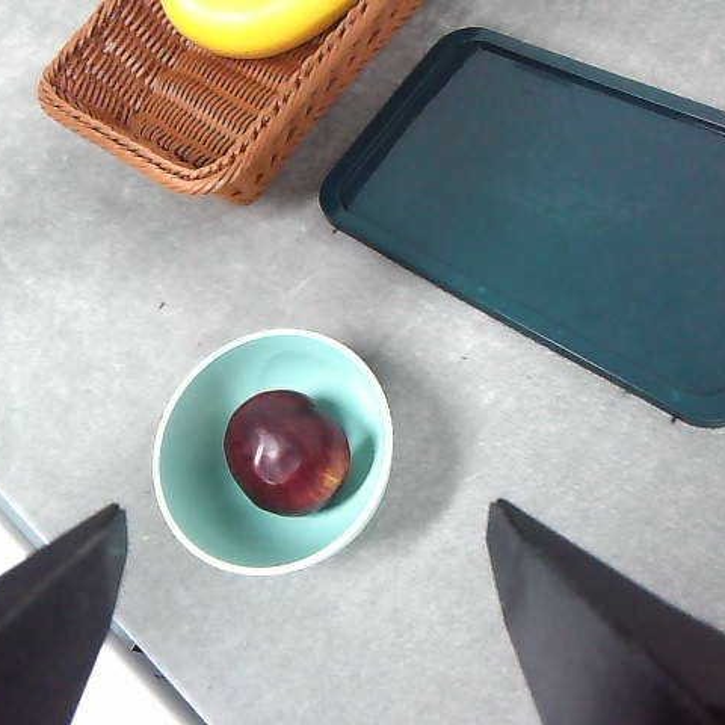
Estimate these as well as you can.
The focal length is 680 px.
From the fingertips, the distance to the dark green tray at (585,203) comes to 32.0 cm.
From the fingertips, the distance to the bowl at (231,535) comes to 22.5 cm.
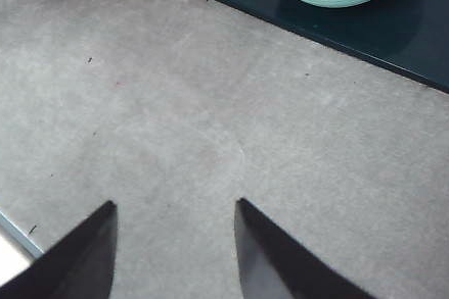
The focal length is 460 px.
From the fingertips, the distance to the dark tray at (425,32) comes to 28.5 cm.
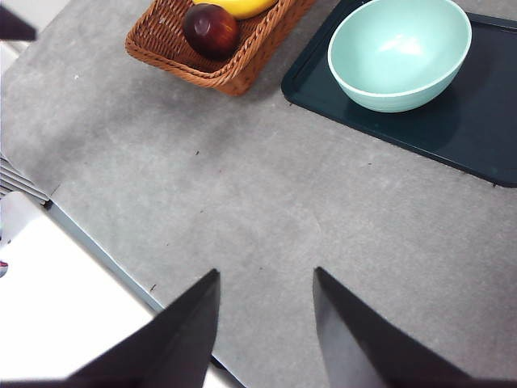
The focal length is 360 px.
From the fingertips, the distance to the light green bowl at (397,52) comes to 34.2 cm.
